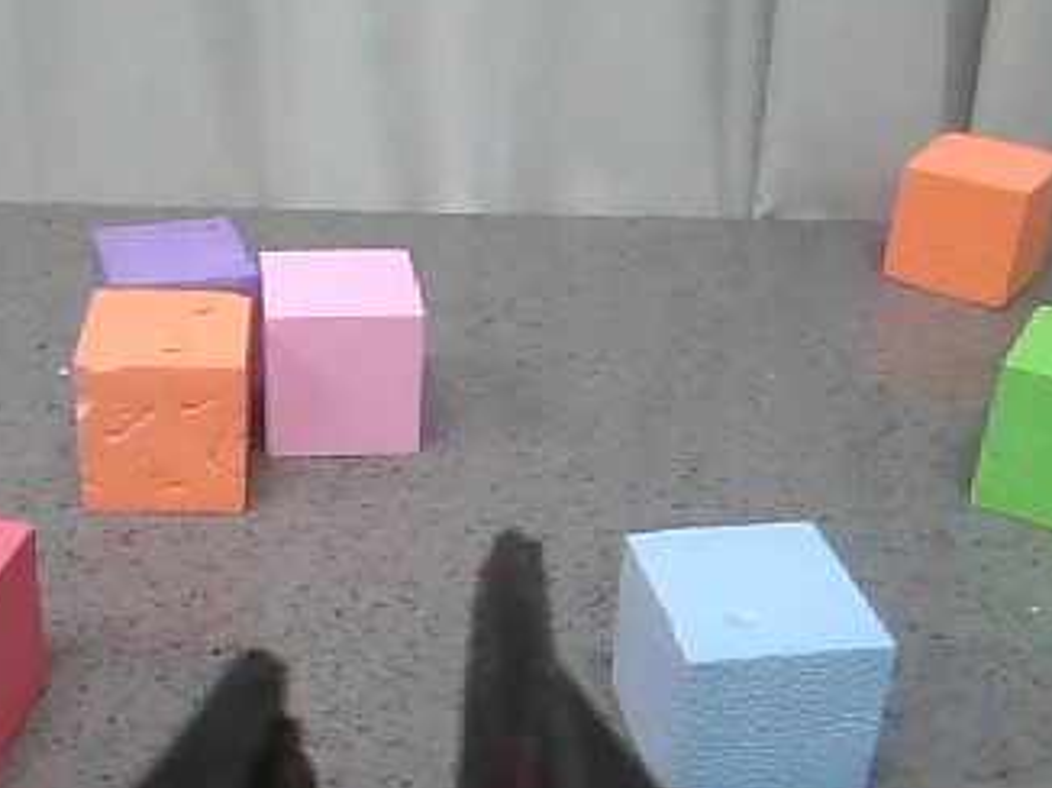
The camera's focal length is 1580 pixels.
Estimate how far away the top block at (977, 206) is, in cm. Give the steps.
Real size ~ 7.7 cm
Endpoints: (956, 294), (994, 141)
Size in the image = sqrt((994 - 956)**2 + (294 - 141)**2) = 158 px
Depth = focal length * real size / size in the image = 1580 * 7.7 / 158 = 77.0 cm
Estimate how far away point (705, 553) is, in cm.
46.7
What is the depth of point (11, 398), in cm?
65.2
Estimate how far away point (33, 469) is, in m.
0.604
